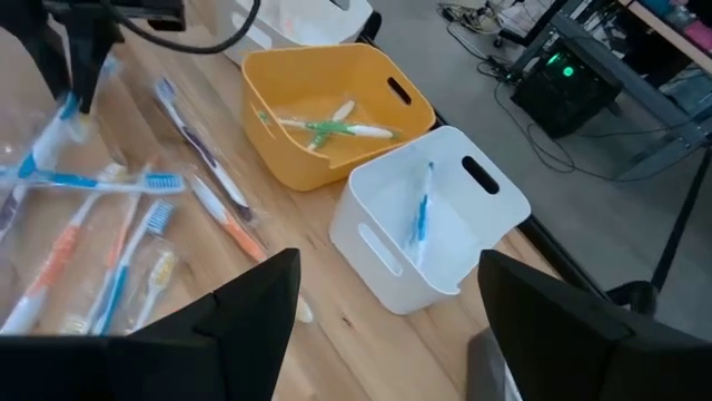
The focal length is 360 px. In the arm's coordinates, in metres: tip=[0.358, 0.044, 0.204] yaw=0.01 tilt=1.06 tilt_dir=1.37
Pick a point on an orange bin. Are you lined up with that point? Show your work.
Orange bin: pixel (303, 81)
Where the gripper would land if it went straight down: (264, 392)
Offset right in the picture: about -0.015 m, ignoring height (the point only appears right of the landing spot because of the viewpoint)
Offset up in the picture: about 0.328 m
Picture right, in the arm's axes = (cos(yaw), sin(yaw)) = (cos(0.01), sin(0.01)) = (1.000, 0.010)
Picture up, in the arm's axes = (-sin(yaw), cos(yaw)) = (-0.010, 1.000)
Move = offset right * picture right + offset up * picture up = -0.015 * (1.000, 0.010) + 0.328 * (-0.010, 1.000) = (-0.018, 0.328) m
Target = tip + move = (0.358, 0.044) + (-0.018, 0.328) = (0.340, 0.372) m
Distance to move = sqrt((-0.018)^2 + 0.328^2) = 0.328 m
Lined up (within 0.02 m)? 0.328 >= 0.02, so no
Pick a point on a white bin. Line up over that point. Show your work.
White bin: pixel (475, 215)
Where the gripper would land if it went straight down: (264, 392)
Offset right in the picture: about 0.227 m
Offset up in the picture: about 0.214 m
Picture right, in the arm's axes = (cos(yaw), sin(yaw)) = (cos(0.01), sin(0.01)) = (1.000, 0.010)
Picture up, in the arm's axes = (-sin(yaw), cos(yaw)) = (-0.010, 1.000)
Move = offset right * picture right + offset up * picture up = 0.227 * (1.000, 0.010) + 0.214 * (-0.010, 1.000) = (0.225, 0.216) m
Target = tip + move = (0.358, 0.044) + (0.225, 0.216) = (0.583, 0.260) m
Distance to move = sqrt(0.225^2 + 0.216^2) = 0.312 m
Lined up before the move (within 0.02 m)? 0.312 >= 0.02, so no
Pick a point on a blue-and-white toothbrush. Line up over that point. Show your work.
Blue-and-white toothbrush: pixel (157, 217)
Where the gripper would land if it went straight down: (264, 392)
Offset right in the picture: about -0.111 m
Offset up in the picture: about 0.119 m
Picture right, in the arm's axes = (cos(yaw), sin(yaw)) = (cos(0.01), sin(0.01)) = (1.000, 0.010)
Picture up, in the arm's axes = (-sin(yaw), cos(yaw)) = (-0.010, 1.000)
Move = offset right * picture right + offset up * picture up = -0.111 * (1.000, 0.010) + 0.119 * (-0.010, 1.000) = (-0.112, 0.118) m
Target = tip + move = (0.358, 0.044) + (-0.112, 0.118) = (0.246, 0.162) m
Distance to move = sqrt((-0.112)^2 + 0.118^2) = 0.163 m
Lined up before the move (within 0.02 m)? 0.163 >= 0.02, so no
